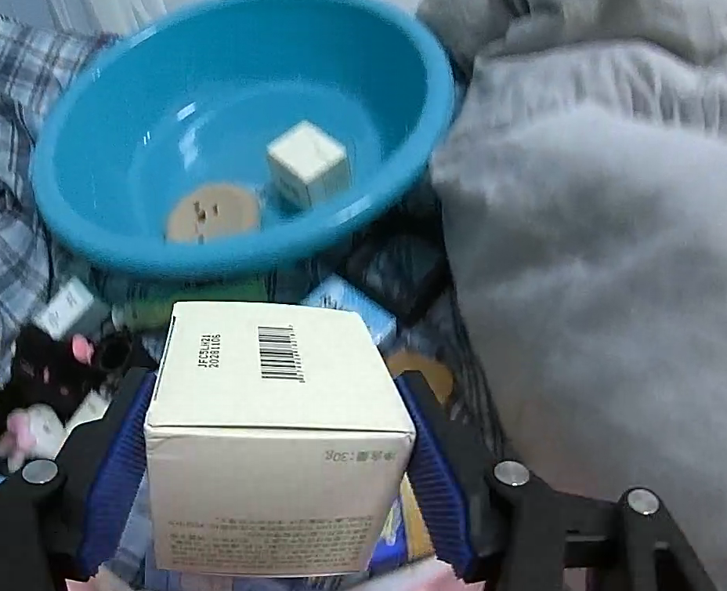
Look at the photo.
[INFO] nearer item, the surface at (442, 450) vs the surface at (16, 11): The surface at (442, 450).
[INFO] the surface at (446, 516) range from camera: 8 centimetres.
[INFO] the surface at (208, 156) vs the surface at (201, 436) nearer: The surface at (201, 436).
[INFO] the surface at (375, 322) observed depth: 30 centimetres.
[INFO] the surface at (287, 77) to the surface at (16, 11) dist: 62 centimetres.
[INFO] the surface at (287, 77) range from camera: 46 centimetres.
[INFO] point-to-point distance the surface at (201, 436)–the surface at (442, 450): 5 centimetres.
[INFO] distance the surface at (446, 516) to the surface at (375, 322): 22 centimetres.
